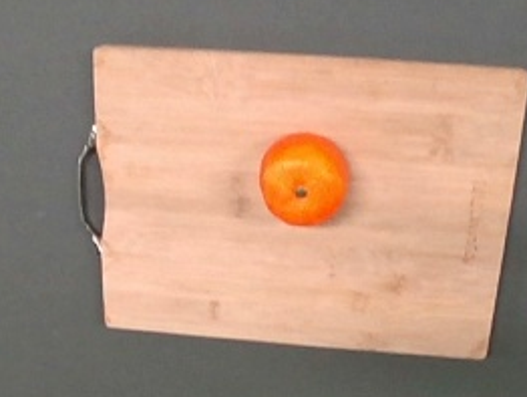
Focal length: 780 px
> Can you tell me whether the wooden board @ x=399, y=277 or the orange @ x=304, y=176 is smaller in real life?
The orange.
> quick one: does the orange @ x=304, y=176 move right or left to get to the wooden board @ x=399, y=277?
Right.
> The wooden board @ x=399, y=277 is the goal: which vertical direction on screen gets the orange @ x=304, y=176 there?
Down.
